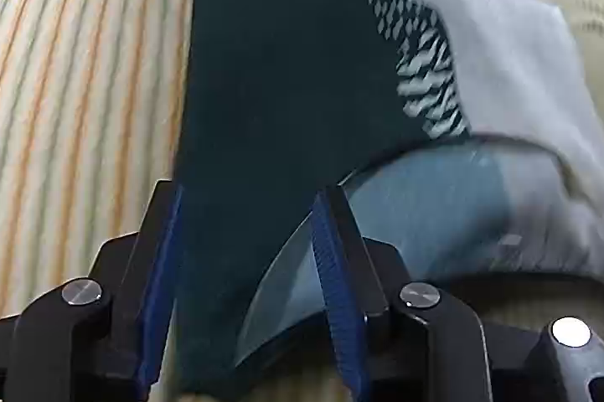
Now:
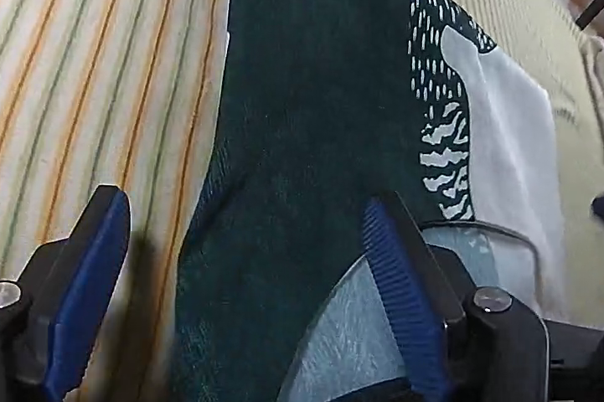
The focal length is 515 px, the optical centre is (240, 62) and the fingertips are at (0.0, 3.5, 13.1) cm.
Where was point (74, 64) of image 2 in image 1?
[75, 84]
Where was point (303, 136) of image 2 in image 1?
[269, 94]
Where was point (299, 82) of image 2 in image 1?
[261, 54]
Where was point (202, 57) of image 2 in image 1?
[176, 57]
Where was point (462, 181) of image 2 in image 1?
[449, 99]
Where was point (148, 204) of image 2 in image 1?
[147, 168]
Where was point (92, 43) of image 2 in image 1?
[86, 67]
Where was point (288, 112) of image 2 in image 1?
[252, 79]
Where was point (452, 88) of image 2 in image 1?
[425, 20]
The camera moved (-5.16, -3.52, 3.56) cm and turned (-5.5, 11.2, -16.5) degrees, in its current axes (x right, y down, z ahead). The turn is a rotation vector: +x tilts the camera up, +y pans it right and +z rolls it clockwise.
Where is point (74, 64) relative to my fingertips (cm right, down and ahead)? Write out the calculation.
Match in image 1: (75, 84)
Lens distortion: small
With the camera's turn undone = (75, 84) rotated by (5.5, -11.2, 16.5) degrees = (-37, -33)
Shift in x = -37 - 74 = -111 px
Pixels from centre = -37 - 240 = -277 px
Depth = (focal length · move right - pixels from centre · move ahead) / shift = (515 · (-5.16) - (-277) · 3.56) / (-111) = (-2657.4 - (-986.12)) / (-111) = -1671.28 / (-111) = 15.1 cm
Right of the camera ≈ -5.0 cm
Down from the camera ≈ 0.0 cm
From the fingertips = (right, down, depth) - fingertips = (-5.0, 0.0, 15.1) - (0.0, 3.5, 13.1) = (-5.0, -3.5, 2.0) cm
Would closing now pinch that exact spot? no
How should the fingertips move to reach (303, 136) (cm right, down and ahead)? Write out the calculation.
Match in image 1: (269, 94)
Lens distortion: small
With the camera's turn undone = (269, 94) rotated by (5.5, -11.2, 16.5) degrees = (166, 38)
Shift in x = 166 - 303 = -137 px
Pixels from centre = 166 - 240 = -74 px
Depth = (focal length · move right - pixels from centre · move ahead) / shift = (515 · (-5.16) - (-74) · 3.56) / (-137) = (-2657.4 - (-263.44)) / (-137) = -2393.96 / (-137) = 17.5 cm
Right of the camera = (x - centre x) · depth / focal length = (303 - 240) · 17.5 / 515 = 2.1 cm
Down from the camera = (y - centre y) · depth / focal length = (136 - 62) · 17.5 / 515 = 2.5 cm
From the fingertips = (right, down, depth) - fingertips = (2.1, 2.5, 17.5) - (0.0, 3.5, 13.1) = (2.1, -1.0, 4.4) cm
Would closing now pinch that exact spot? no
